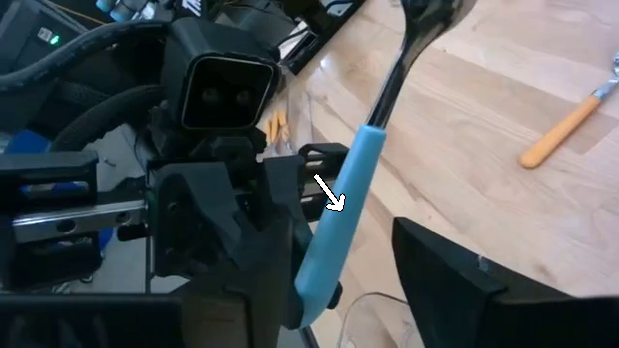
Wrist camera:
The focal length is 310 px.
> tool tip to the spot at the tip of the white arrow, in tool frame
left 0.0 cm; up 0.6 cm; forward 0.4 cm
